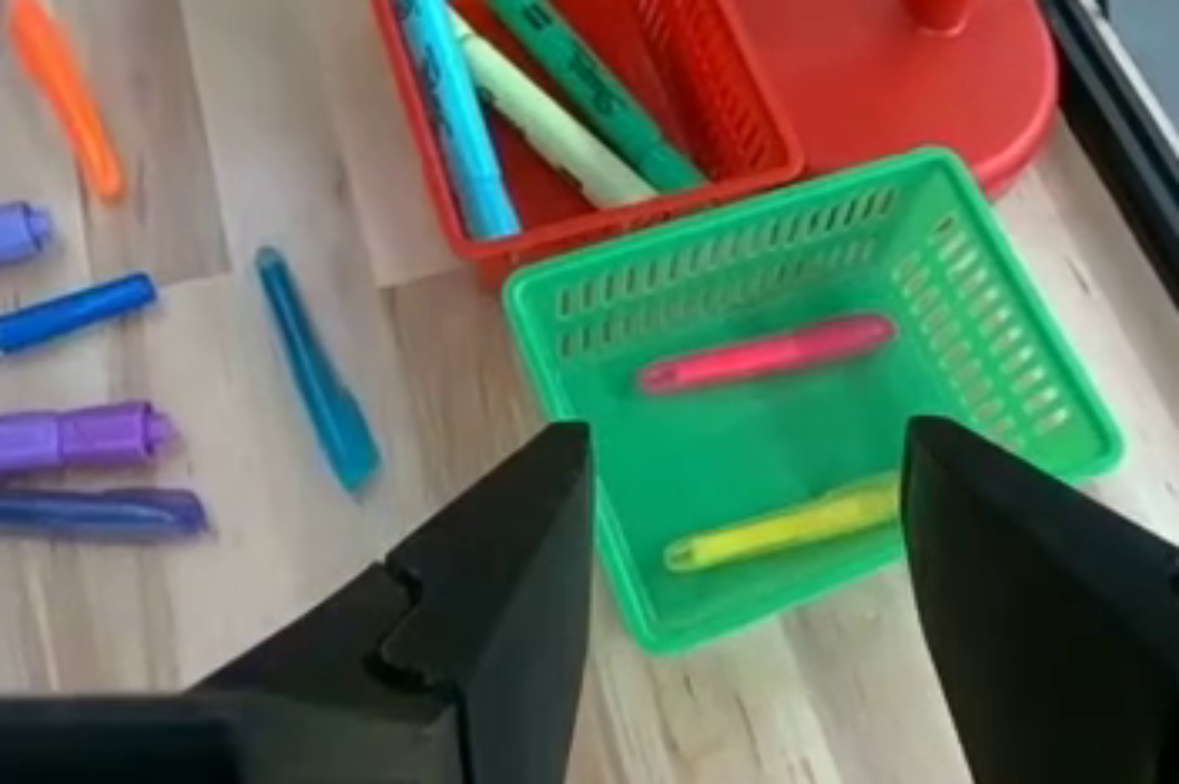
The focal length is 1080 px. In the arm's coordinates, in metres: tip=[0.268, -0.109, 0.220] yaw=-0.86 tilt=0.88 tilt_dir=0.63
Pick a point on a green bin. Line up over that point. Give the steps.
Green bin: at (909, 326)
Spot straight below the gripper: (617, 732)
Error right in the picture ≈ 0.098 m
Error up in the picture ≈ 0.131 m
Picture right, in the arm's axes = (cos(yaw), sin(yaw)) = (cos(-0.86), sin(-0.86)) = (0.652, -0.758)
Picture up, in the arm's axes = (-sin(yaw), cos(yaw)) = (0.758, 0.652)
Move = error right × picture right + error up × picture up = 0.098 × (0.652, -0.758) + 0.131 × (0.758, 0.652) = (0.163, 0.011) m
Target = tip + move = (0.268, -0.109) + (0.163, 0.011) = (0.431, -0.098) m
Length of the move = √(0.163² + 0.011²) = 0.163 m
Lined up before moving (within 0.02 m)? 0.163 ≥ 0.02, so no
